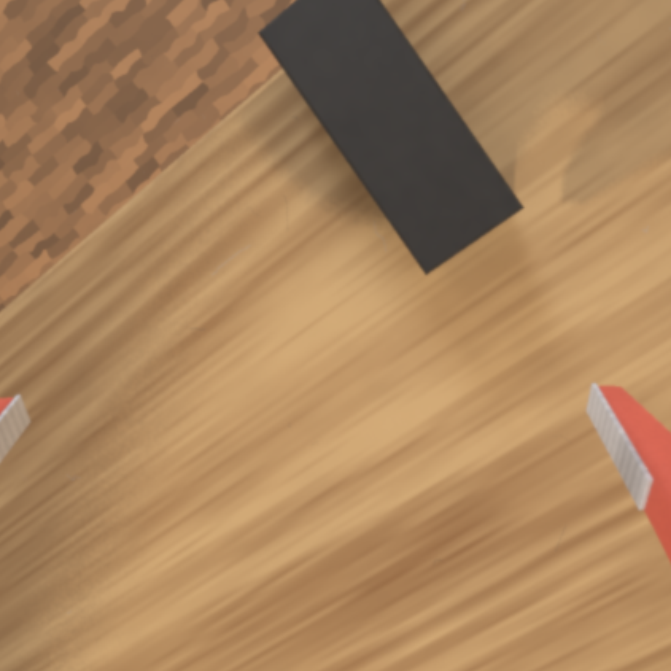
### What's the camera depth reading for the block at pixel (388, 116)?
5.3 inches

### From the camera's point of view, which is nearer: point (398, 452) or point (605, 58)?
point (605, 58)

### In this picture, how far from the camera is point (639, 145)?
5.9 inches

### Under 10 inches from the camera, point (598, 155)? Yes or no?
yes

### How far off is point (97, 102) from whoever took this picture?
34.0 inches

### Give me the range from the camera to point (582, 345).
6.4 inches

